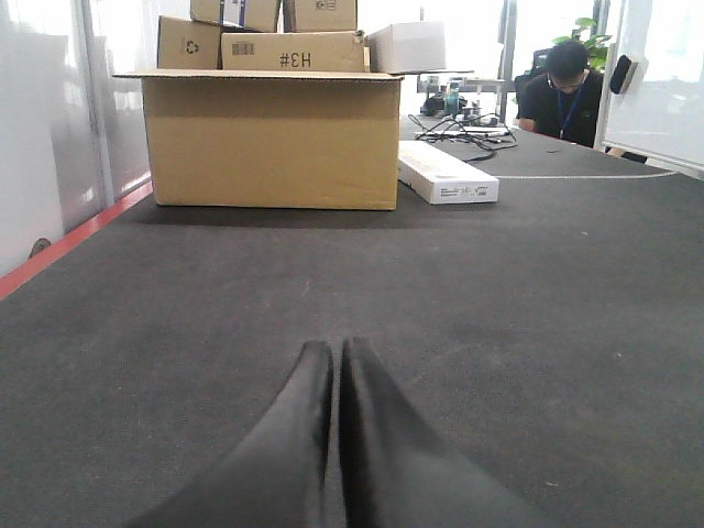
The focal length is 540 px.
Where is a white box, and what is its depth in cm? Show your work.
Location: (411, 46)
Opposite edges: (405, 24), (410, 73)
Size in the image = sqrt((410 - 405)^2 + (73 - 24)^2) = 49 px
Actual size: about 7.2 cm
Depth = focal length * actual size / size in the image = 540 * 7.2 / 49 = 79.3 cm
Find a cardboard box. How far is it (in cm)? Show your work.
Location: (238, 138)
Opposite edges: (147, 136), (397, 142)
Size in the image = sqrt((397 - 147)^2 + (142 - 136)^2) = 250 px
Actual size: about 43.5 cm
Depth = focal length * actual size / size in the image = 540 * 43.5 / 250 = 94.0 cm
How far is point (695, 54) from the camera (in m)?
1.35
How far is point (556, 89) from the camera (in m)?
2.68
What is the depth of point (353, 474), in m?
0.09
